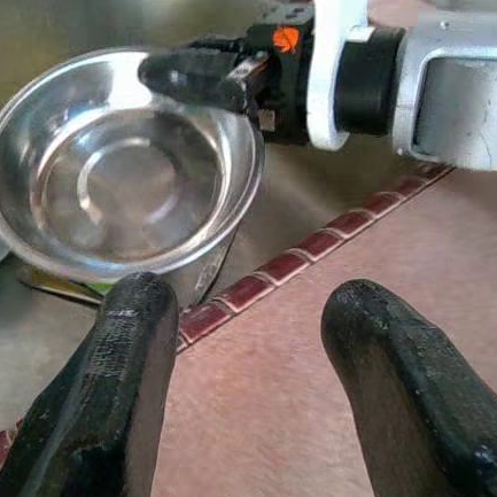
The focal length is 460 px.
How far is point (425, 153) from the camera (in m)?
0.219
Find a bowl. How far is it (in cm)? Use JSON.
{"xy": [113, 179], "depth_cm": 27.2}
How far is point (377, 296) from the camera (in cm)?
9.0
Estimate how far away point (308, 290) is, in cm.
16.8
